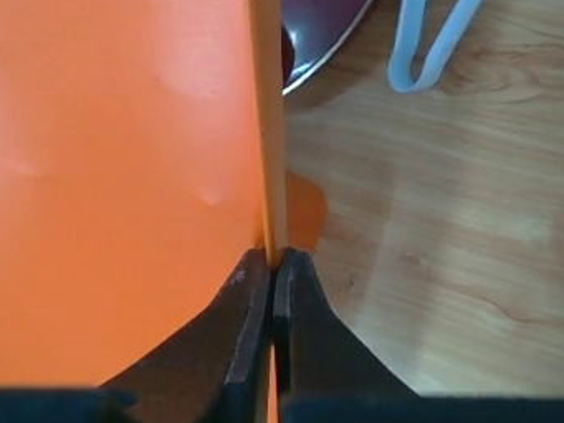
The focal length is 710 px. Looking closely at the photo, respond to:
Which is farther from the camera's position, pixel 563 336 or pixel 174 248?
pixel 563 336

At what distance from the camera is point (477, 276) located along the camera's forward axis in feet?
1.190

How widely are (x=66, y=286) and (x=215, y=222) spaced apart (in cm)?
5.4

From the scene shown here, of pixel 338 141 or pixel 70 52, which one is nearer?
pixel 70 52

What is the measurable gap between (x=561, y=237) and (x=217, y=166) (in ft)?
0.760

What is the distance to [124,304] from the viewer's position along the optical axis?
190mm

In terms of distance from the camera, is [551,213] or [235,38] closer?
[235,38]

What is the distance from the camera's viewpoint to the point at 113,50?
15.1 cm

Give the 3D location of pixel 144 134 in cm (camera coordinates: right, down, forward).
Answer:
(-3.1, -1.7, 16.0)

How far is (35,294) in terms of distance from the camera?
0.651ft

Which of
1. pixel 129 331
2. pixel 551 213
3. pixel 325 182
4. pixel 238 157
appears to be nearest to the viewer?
pixel 238 157

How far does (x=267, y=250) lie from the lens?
0.451 ft

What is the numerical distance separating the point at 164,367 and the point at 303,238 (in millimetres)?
318

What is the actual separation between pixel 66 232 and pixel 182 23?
0.223 ft

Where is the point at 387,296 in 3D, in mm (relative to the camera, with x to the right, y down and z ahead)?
(59, 47, 395)

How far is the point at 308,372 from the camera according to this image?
8.3 cm

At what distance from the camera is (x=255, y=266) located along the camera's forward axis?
12.7 cm

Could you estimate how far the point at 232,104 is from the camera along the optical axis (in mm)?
148

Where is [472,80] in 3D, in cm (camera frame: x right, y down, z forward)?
(9.5, -6.5, 34.6)

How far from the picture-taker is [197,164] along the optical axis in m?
0.159

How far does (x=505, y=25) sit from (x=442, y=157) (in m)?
0.073

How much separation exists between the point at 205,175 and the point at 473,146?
0.224 metres

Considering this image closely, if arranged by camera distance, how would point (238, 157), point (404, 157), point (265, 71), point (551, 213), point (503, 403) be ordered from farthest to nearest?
point (404, 157) → point (551, 213) → point (238, 157) → point (265, 71) → point (503, 403)
